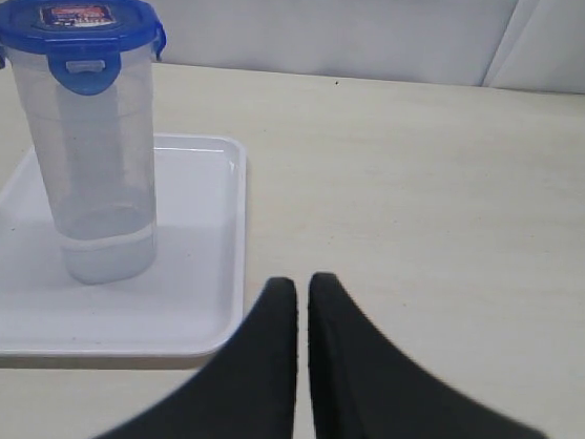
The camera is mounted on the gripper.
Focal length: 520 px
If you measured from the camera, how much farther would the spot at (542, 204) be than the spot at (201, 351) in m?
0.181
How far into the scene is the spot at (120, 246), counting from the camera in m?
0.365
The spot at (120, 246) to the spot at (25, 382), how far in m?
0.102
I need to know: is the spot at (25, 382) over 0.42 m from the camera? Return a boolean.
False
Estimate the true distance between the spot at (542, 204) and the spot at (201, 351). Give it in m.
0.360
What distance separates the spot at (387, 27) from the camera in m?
0.659
